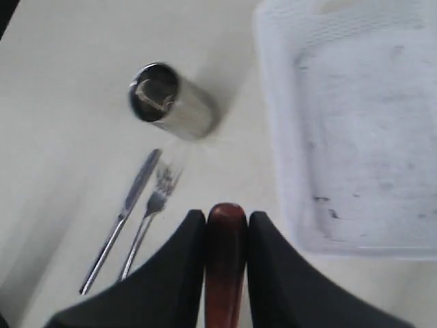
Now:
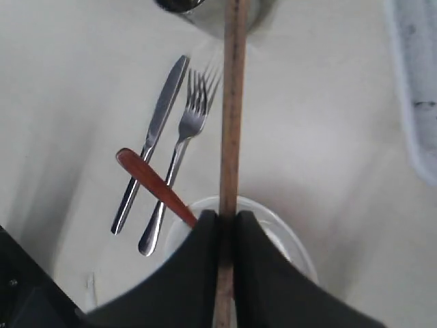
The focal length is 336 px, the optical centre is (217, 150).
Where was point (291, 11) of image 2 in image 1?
[235, 125]
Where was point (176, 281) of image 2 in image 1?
on the gripper
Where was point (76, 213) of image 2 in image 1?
[51, 275]
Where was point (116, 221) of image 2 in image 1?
[85, 281]
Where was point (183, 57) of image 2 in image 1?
[156, 150]
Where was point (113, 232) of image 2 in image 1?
[80, 292]
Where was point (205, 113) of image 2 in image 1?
[168, 195]
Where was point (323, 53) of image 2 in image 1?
[255, 156]
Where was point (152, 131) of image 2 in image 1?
[126, 206]
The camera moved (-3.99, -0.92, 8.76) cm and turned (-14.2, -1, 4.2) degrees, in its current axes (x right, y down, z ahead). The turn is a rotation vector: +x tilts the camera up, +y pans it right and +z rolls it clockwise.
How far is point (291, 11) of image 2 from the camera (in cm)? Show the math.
Match in image 1: (235, 125)
Lens distortion: small
Without the rotation = (235, 125) rotated by (14.2, 1, -4.2) degrees = (237, 36)
Shift in x = 237 - 291 = -54 px
Pixels from centre = 237 - 217 = 20 px
Depth = (focal length * move right - pixels from centre * move ahead) / shift = (336 * (-3.99) - 20 * 8.76) / (-54) = (-1340.64 - 175.2) / (-54) = -1515.84 / (-54) = 28.1 cm
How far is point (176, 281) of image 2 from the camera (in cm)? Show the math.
Match in image 1: it moves with the camera, so can't triangulate
Depth by eye: about 7.1 cm
